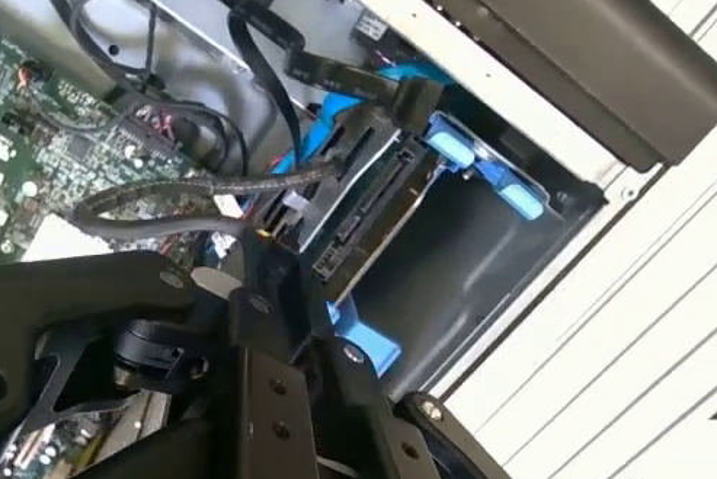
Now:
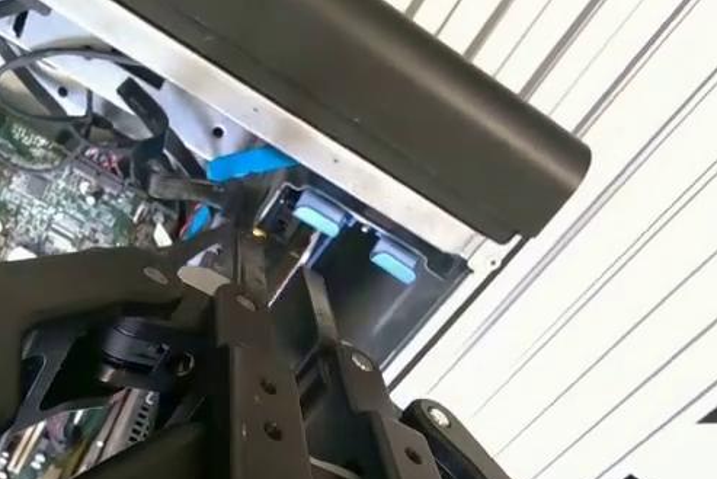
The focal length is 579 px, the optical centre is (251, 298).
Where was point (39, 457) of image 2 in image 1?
[50, 451]
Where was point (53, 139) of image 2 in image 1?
[102, 97]
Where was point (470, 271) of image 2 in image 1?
[605, 203]
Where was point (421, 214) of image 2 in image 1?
[566, 138]
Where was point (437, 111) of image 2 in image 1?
[597, 26]
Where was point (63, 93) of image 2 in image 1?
[114, 51]
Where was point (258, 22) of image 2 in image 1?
out of view
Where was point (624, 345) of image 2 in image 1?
[656, 335]
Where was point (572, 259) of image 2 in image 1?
[612, 246]
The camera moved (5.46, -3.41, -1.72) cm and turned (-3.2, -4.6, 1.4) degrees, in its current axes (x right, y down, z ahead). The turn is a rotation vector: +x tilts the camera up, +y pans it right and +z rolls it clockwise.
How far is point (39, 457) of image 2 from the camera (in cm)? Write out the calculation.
In image 1: (50, 451)
Lens distortion: small
Corrected for the turn = (50, 451) rotated by (3.2, 4.6, -1.4) degrees = (106, 418)
Parallax in x = 106 - 39 = 67 px
Pixels from centre = 106 - 251 = -145 px
Depth = (focal length × move right - pixels from centre × move ahead) / parallax = (579 × 5.46 - (-145) × (-1.72)) / 67 = (3161.34 - 249.4) / 67 = 2911.94 / 67 = 43.5 cm
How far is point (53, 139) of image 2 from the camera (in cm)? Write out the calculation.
In image 1: (102, 97)
Lens distortion: small
Corrected for the turn = (102, 97) rotated by (3.2, 4.6, -1.4) degrees = (143, 67)
Parallax in x = 143 - 53 = 90 px
Pixels from centre = 143 - 251 = -108 px
Depth = (focal length × move right - pixels from centre × move ahead) / parallax = (579 × 5.46 - (-108) × (-1.72)) / 90 = (3161.34 - 185.76) / 90 = 2975.58 / 90 = 33.1 cm
